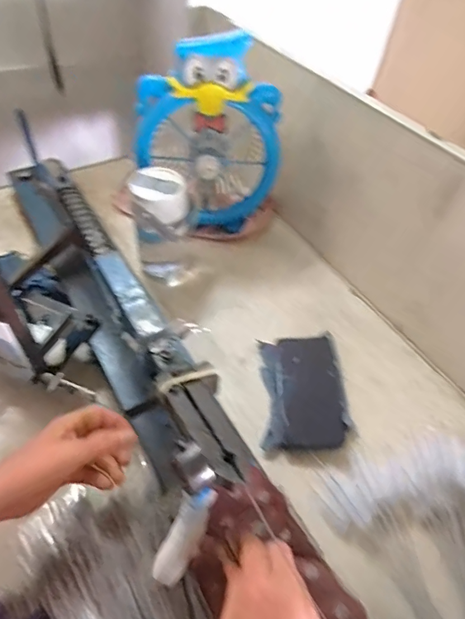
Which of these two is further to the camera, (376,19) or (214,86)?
(376,19)

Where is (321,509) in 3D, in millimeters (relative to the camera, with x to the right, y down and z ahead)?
(98, 221, 468)

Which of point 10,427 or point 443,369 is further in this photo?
point 443,369

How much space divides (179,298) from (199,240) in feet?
0.43

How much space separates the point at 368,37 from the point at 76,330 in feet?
4.40

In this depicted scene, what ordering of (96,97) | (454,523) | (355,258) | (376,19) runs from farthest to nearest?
(376,19) → (96,97) → (355,258) → (454,523)

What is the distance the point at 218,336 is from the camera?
0.64 meters

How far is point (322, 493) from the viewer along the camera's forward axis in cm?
47.4

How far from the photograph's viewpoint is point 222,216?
0.76 meters

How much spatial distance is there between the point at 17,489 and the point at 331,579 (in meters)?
0.28

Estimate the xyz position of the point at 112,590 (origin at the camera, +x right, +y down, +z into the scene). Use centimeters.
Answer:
(-11.2, 26.3, 39.7)

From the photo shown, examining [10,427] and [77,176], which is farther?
[77,176]

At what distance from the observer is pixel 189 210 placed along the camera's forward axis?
624mm

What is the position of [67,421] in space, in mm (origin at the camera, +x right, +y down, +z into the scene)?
(-157, 107, 404)

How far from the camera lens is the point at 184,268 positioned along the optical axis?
0.70 metres

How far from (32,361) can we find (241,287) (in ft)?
1.15

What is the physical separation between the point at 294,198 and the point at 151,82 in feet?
1.00

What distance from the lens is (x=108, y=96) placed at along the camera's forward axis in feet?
3.84

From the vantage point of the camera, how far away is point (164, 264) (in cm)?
70.3

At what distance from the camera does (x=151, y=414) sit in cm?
48.6

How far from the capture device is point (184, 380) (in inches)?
15.18

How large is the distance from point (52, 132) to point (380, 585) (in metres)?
1.24

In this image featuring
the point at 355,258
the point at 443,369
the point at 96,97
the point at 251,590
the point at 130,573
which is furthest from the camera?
the point at 96,97
